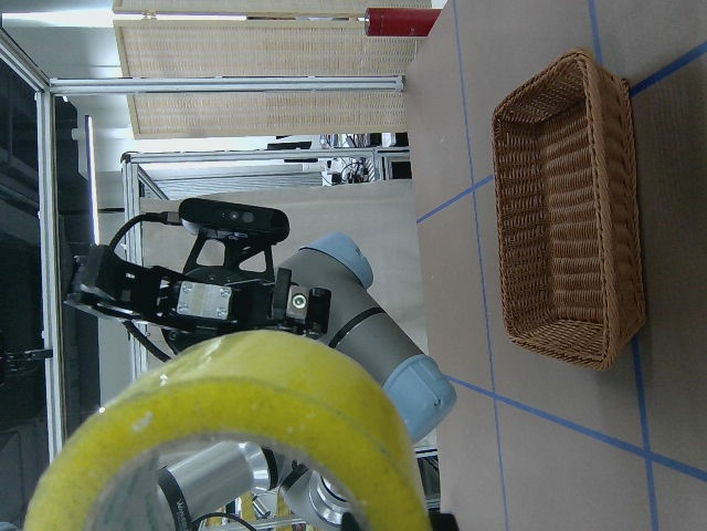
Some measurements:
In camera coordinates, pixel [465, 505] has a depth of 1160mm.
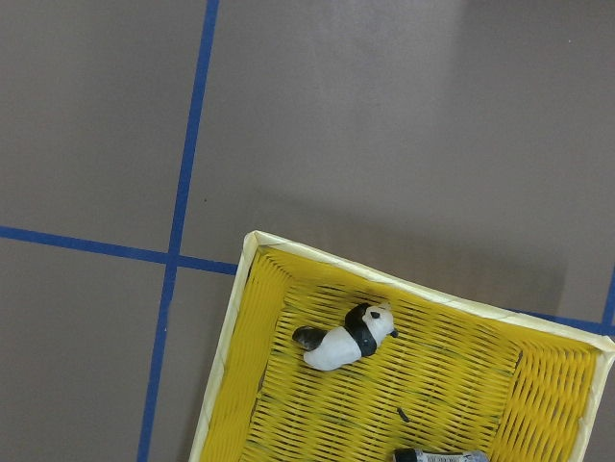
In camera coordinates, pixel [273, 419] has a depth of 399mm.
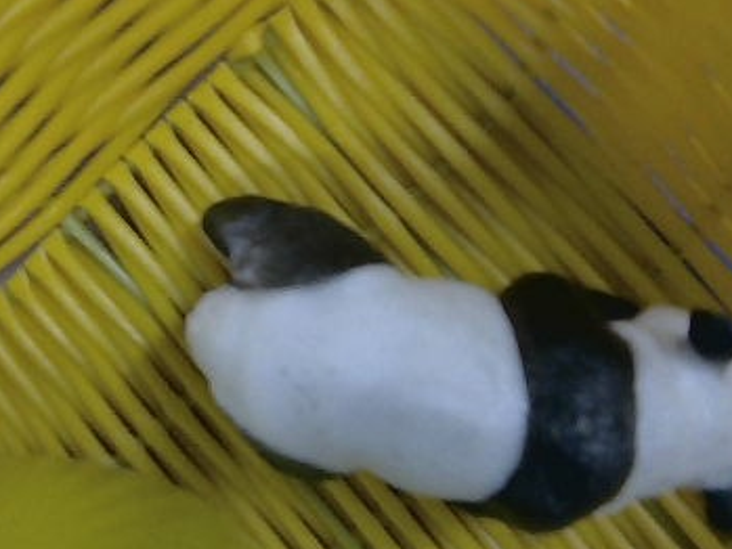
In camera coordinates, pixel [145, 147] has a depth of 162mm.
